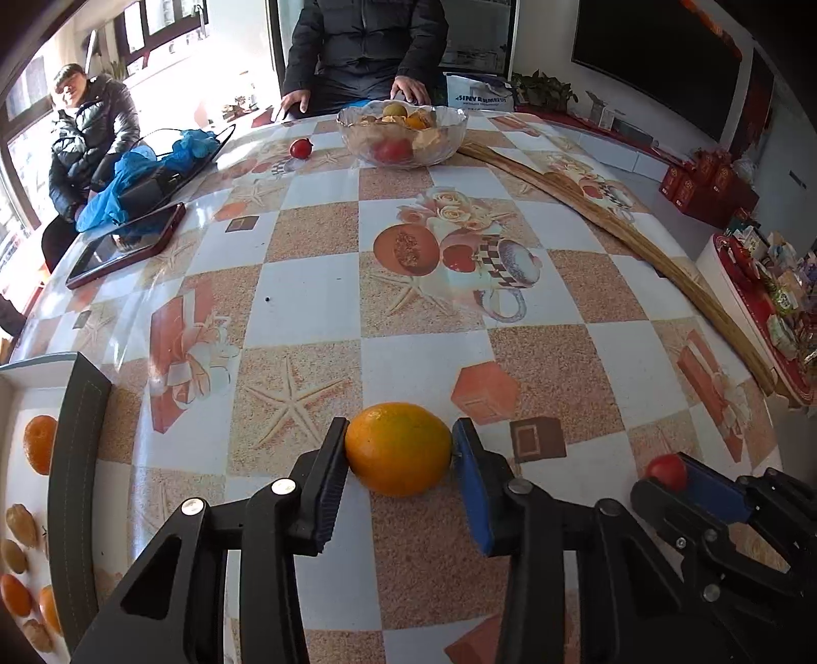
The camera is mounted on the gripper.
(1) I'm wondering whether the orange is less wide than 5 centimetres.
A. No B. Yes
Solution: B
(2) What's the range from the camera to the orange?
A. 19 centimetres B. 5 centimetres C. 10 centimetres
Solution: C
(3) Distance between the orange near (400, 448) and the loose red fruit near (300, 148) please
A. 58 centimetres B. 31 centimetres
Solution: B
